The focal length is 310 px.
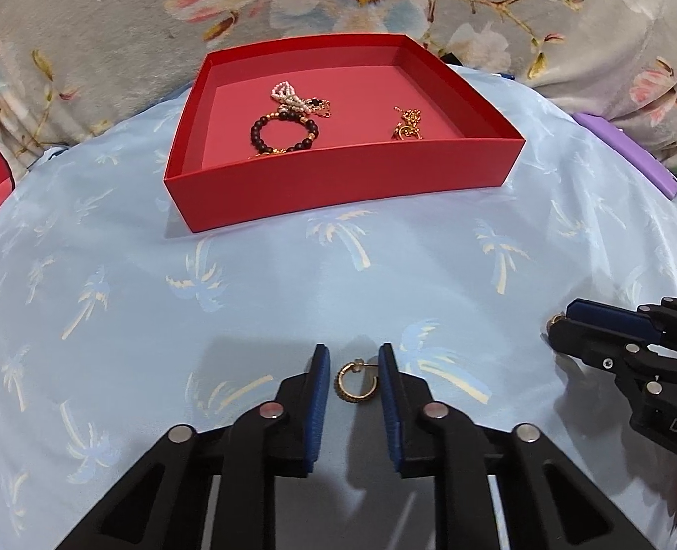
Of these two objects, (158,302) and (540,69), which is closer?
(158,302)

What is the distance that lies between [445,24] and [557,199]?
33.6 centimetres

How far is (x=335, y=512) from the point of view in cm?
8.8

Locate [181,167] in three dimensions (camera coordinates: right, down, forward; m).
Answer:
(-0.102, -0.069, 0.169)

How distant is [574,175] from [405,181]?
213 millimetres

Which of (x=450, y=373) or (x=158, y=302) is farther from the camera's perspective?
(x=158, y=302)

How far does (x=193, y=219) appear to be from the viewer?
0.567 feet

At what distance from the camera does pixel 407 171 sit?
18.2 centimetres

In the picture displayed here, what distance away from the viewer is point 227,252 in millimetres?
171

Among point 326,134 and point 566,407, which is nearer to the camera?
point 566,407

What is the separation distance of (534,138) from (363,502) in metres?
0.38

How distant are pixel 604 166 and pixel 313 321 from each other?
1.373ft

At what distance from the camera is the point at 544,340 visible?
130 millimetres

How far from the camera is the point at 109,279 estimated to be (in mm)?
159

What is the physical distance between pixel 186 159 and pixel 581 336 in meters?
0.26

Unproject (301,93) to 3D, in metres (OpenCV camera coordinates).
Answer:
(-0.041, -0.191, 0.279)

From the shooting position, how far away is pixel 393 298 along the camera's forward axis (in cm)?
15.0

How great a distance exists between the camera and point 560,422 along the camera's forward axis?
0.330 feet

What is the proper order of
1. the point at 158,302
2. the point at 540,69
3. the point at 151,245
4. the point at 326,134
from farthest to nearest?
1. the point at 540,69
2. the point at 326,134
3. the point at 151,245
4. the point at 158,302

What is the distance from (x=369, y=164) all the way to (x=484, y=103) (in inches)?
5.26

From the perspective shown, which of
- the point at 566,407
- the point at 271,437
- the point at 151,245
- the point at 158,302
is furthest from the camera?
the point at 151,245

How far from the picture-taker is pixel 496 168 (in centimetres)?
19.5

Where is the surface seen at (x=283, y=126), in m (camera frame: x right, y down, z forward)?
(-0.050, -0.132, 0.245)
